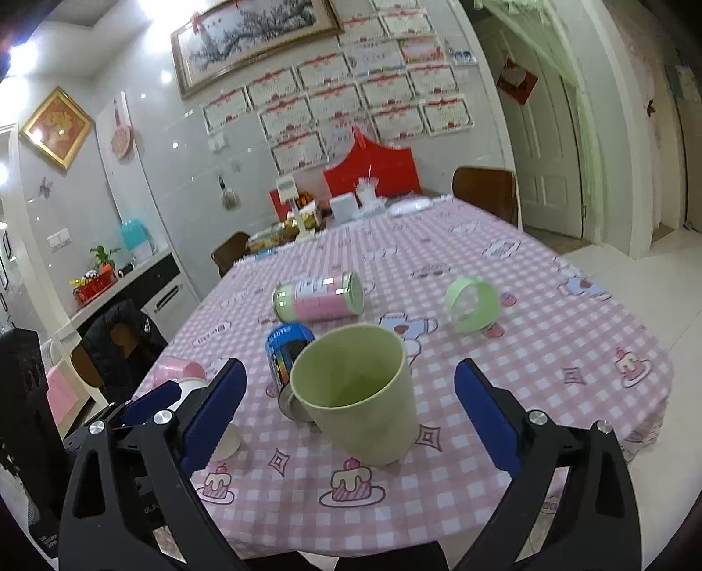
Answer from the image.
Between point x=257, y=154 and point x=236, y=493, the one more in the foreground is point x=236, y=493.
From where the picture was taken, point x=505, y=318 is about 299 mm away.
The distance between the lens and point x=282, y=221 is 1289 mm.
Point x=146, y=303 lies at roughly 1169 mm from the camera.
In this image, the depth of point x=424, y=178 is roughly 1342 mm.
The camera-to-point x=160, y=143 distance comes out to 1182 mm.
